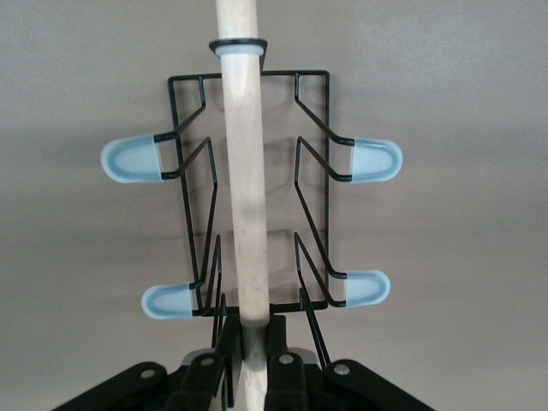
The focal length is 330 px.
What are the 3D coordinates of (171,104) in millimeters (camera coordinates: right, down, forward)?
(-88, -87, 277)

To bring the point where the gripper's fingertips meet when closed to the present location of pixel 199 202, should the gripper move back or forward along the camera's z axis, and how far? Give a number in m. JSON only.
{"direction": "forward", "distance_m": 0.144}

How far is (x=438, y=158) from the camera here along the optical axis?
306 mm

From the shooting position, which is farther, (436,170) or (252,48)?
(436,170)

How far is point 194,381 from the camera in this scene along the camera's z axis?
10.5cm

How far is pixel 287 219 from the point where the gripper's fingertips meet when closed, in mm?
164

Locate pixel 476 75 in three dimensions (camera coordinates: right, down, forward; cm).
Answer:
(17.2, -11.5, 28.3)

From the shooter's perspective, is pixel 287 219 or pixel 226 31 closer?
pixel 226 31

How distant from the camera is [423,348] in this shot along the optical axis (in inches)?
15.01

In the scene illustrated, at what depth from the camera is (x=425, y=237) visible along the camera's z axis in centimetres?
33.3

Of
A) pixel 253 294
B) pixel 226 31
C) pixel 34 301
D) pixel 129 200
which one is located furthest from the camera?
pixel 34 301

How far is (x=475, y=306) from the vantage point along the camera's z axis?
0.365 m

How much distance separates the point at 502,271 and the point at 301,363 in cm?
33.0

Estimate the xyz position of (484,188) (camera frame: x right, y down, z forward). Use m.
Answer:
(0.201, -0.020, 0.319)

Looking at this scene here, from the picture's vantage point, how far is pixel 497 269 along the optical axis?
350 mm

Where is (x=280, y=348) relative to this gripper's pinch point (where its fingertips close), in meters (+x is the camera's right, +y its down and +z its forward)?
(0.012, -0.007, -0.034)

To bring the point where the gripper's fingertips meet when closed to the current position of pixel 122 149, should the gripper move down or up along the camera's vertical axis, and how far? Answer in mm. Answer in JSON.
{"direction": "up", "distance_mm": 87}

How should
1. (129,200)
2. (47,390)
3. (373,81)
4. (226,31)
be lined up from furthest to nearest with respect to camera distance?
(47,390)
(129,200)
(373,81)
(226,31)

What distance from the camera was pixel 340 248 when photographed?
332 mm

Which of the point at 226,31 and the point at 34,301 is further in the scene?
the point at 34,301

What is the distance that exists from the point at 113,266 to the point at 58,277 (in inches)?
2.23

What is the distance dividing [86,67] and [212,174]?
0.430ft

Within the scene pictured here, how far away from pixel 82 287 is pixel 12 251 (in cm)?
7.1

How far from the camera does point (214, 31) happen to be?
261 mm

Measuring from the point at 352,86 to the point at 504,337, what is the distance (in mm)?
339

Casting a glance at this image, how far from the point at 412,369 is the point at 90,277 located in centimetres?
37.3

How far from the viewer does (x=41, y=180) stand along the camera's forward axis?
0.294m
